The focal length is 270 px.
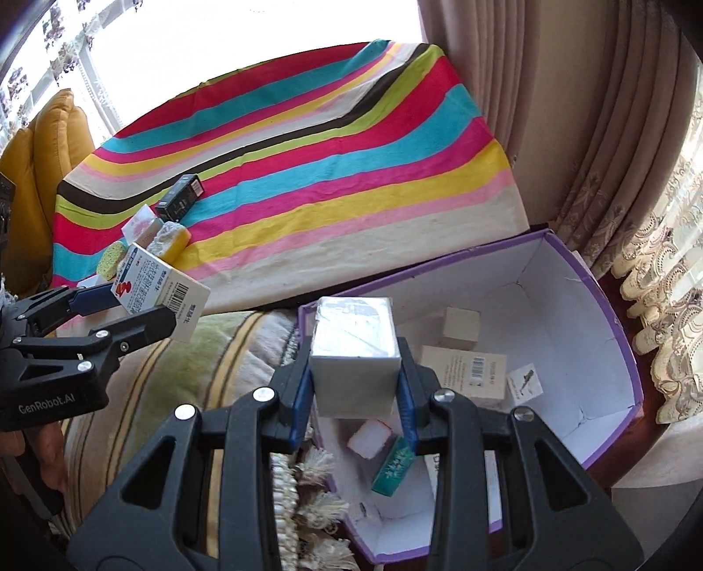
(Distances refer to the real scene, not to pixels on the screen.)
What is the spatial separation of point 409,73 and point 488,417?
19.34 inches

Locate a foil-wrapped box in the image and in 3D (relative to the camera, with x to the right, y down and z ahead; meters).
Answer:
(354, 352), at (-0.001, 0.029, 0.095)

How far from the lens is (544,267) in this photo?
0.281 meters

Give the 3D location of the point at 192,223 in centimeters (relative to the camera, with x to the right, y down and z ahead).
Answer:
(-24.5, -7.3, 34.9)

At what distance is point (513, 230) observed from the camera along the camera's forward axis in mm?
271

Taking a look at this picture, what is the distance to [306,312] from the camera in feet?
0.794

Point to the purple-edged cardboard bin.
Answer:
[615,334]

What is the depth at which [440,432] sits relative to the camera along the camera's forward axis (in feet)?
0.209

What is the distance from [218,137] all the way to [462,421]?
2.327ft

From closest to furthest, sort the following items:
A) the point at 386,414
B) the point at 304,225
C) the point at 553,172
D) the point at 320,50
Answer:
the point at 386,414 < the point at 304,225 < the point at 320,50 < the point at 553,172

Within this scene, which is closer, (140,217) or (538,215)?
(140,217)

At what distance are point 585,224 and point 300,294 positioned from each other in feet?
3.098

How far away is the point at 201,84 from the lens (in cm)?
48.9

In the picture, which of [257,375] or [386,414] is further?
[257,375]

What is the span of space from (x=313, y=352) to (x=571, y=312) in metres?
0.317

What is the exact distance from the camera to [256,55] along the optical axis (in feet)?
1.643

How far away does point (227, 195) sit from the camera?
37.6 cm

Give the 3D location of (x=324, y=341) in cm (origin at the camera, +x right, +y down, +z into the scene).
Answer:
(-1.2, 2.6, 10.0)

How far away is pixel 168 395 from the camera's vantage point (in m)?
0.130
